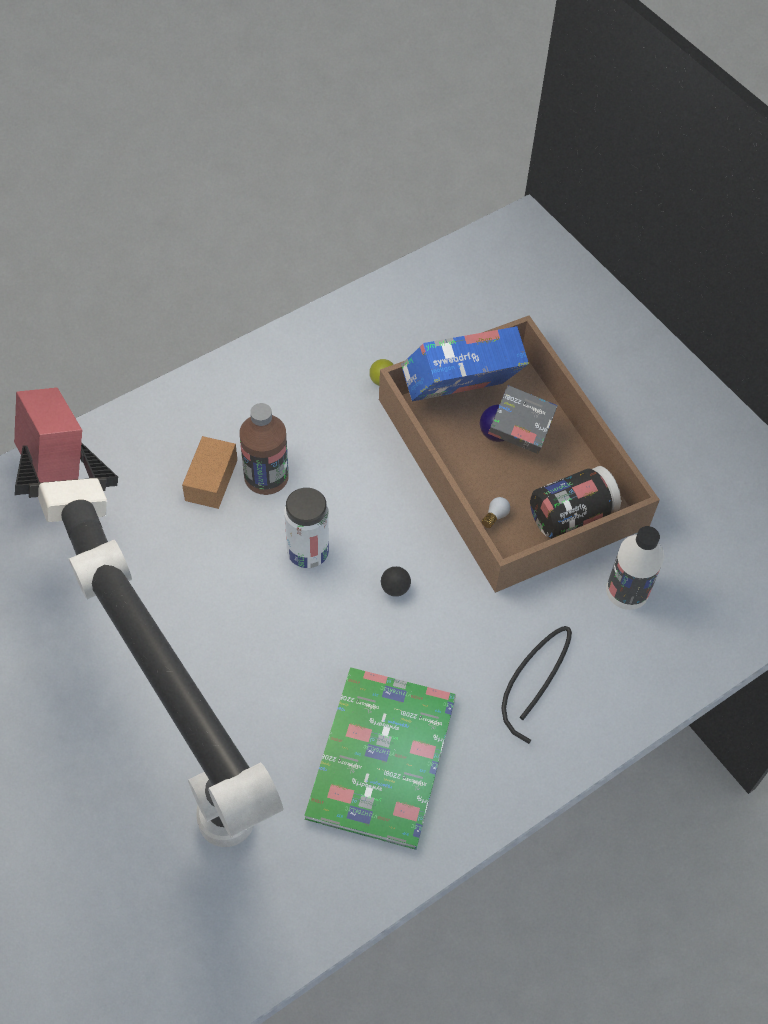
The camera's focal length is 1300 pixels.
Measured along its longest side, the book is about 0.2m.
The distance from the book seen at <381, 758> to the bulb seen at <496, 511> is 0.4m.
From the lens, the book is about 1.7m away.
